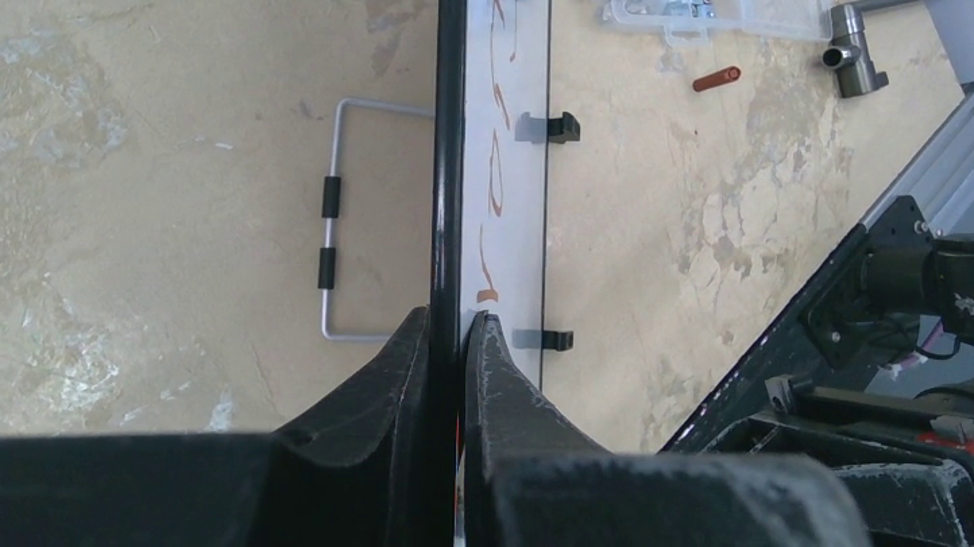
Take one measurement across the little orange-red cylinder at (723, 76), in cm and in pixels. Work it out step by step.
Physical size: about 4.0 cm
Opposite edges: (692, 87), (741, 71)
Size in pixels = sqrt((741 - 692)^2 + (87 - 71)^2) = 52 px
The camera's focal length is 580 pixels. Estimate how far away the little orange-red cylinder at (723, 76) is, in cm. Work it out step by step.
Depth = focal length * physical size / size in pixels = 580 * 4.0 / 52 = 44.6 cm
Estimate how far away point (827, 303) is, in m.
0.54
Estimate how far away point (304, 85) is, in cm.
36.3
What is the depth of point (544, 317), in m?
0.43
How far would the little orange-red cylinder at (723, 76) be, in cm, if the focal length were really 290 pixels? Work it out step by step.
Depth = focal length * physical size / size in pixels = 290 * 4.0 / 52 = 22.3 cm
